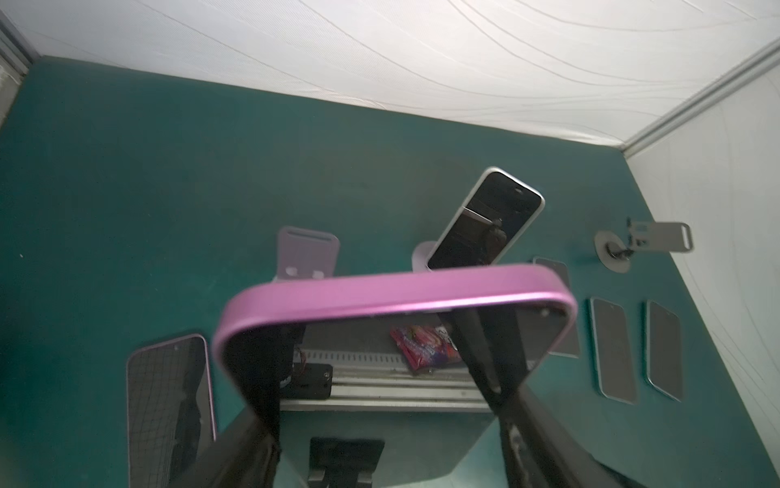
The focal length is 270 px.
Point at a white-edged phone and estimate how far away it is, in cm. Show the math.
Location: (502, 205)
Opposite edges: (456, 211), (508, 247)
Size in pixels = √((508 − 456)² + (247 − 211)²) = 63 px
Actual size ≈ 7.3 cm
Depth = focal length × actual size ÷ size in pixels = 270 × 7.3 ÷ 63 = 31.3 cm
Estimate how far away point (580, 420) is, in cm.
39.5
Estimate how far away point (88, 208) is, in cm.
32.5
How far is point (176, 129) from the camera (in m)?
0.389
